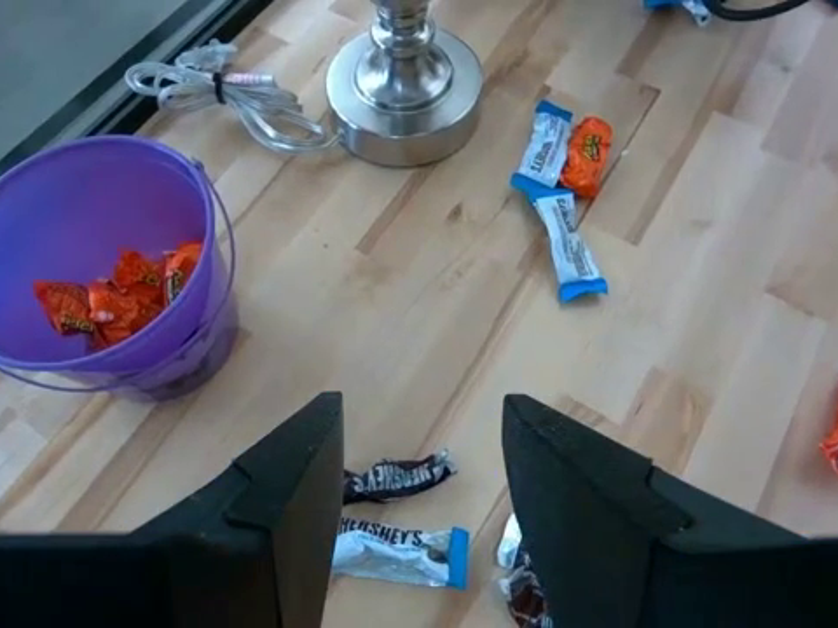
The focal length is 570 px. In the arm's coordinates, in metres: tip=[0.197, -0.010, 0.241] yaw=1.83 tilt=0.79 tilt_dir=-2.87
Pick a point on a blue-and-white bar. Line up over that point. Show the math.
Blue-and-white bar: at (400, 555)
Where the gripper would land: (397, 529)
Gap right in the picture ≈ 0.001 m
Gap up in the picture ≈ -0.015 m
Picture right, in the arm's axes = (cos(yaw), sin(yaw)) = (cos(1.83), sin(1.83)) = (-0.256, 0.967)
Picture up, in the arm's axes = (-sin(yaw), cos(yaw)) = (-0.967, -0.256)
Move = gap right × picture right + gap up × picture up = 0.001 × (-0.256, 0.967) + (-0.015) × (-0.967, -0.256) = (0.014, 0.005) m
Goal = tip + move = (0.197, -0.010) + (0.014, 0.005) = (0.211, -0.005) m
Distance to move = √(0.014² + 0.005²) = 0.015 m
Already lined up (within 0.02 m)? 0.015 < 0.02, so yes
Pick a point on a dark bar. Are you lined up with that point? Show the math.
Dark bar: at (397, 475)
Where the gripper would land: (397, 529)
Gap right in the picture ≈ 0.000 m
Gap up in the picture ≈ 0.030 m
Picture right, in the arm's axes = (cos(yaw), sin(yaw)) = (cos(1.83), sin(1.83)) = (-0.256, 0.967)
Picture up, in the arm's axes = (-sin(yaw), cos(yaw)) = (-0.967, -0.256)
Move = gap right × picture right + gap up × picture up = 0.000 × (-0.256, 0.967) + 0.030 × (-0.967, -0.256) = (-0.029, -0.008) m
Goal = tip + move = (0.197, -0.010) + (-0.029, -0.008) = (0.168, -0.018) m
Distance to move = √((-0.029)² + (-0.008)²) = 0.030 m
Lined up (within 0.02 m)? 0.030 ≥ 0.02, so no
